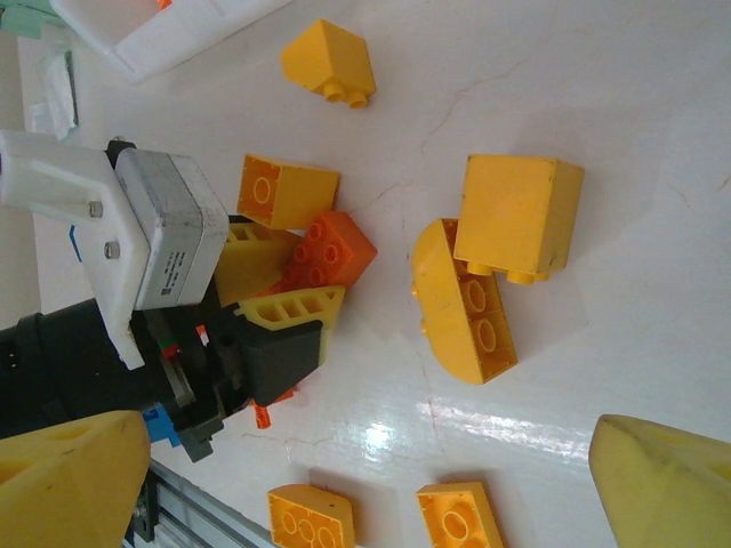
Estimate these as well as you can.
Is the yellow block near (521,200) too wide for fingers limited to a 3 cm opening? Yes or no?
Yes
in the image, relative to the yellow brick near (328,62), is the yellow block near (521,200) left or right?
Right
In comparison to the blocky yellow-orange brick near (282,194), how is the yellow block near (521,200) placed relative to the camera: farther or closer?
Closer
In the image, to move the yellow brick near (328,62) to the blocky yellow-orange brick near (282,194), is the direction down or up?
Down
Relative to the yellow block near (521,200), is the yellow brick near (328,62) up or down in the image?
Up
